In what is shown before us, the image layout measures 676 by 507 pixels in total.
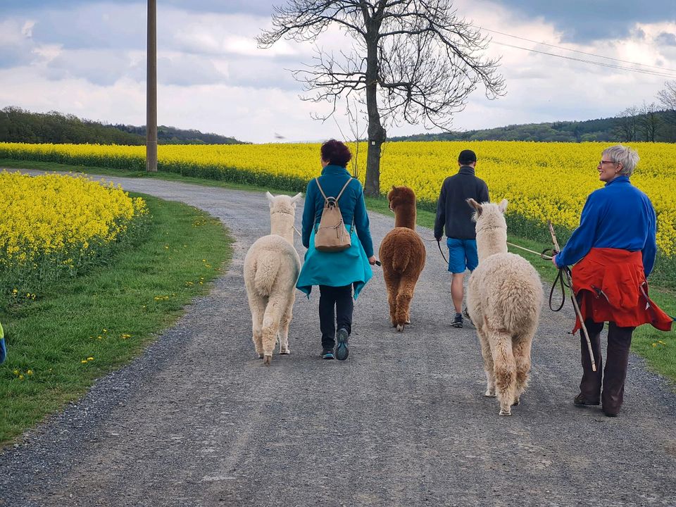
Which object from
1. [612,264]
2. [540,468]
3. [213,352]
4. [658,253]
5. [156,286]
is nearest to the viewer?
[540,468]

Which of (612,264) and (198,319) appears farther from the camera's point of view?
(198,319)

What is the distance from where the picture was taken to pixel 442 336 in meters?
8.38

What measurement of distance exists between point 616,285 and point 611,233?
1.33 feet

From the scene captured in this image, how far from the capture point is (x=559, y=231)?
18.2m

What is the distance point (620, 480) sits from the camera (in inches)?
174

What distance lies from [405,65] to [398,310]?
2166cm

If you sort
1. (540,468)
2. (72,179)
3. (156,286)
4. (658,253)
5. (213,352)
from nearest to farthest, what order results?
(540,468) < (213,352) < (156,286) < (658,253) < (72,179)

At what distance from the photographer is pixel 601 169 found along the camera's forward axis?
5.89m

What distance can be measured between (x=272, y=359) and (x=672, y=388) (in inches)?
146

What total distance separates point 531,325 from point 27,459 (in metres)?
3.77

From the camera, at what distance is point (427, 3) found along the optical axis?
28.6m

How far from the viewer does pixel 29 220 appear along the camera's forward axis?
13156mm

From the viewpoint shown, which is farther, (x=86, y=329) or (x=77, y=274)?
(x=77, y=274)

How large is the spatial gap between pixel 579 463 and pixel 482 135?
77399mm

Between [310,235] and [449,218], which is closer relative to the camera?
[310,235]

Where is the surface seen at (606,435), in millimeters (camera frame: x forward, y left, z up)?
(5297, -1930, -1308)

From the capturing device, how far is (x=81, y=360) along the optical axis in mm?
7004

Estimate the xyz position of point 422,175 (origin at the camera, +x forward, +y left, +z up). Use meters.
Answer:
(28.66, -3.30, 3.02)

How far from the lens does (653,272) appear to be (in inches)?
580

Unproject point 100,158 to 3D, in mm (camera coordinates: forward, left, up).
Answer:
(42125, 13577, 5411)

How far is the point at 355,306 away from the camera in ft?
32.7

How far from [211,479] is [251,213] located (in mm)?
17182
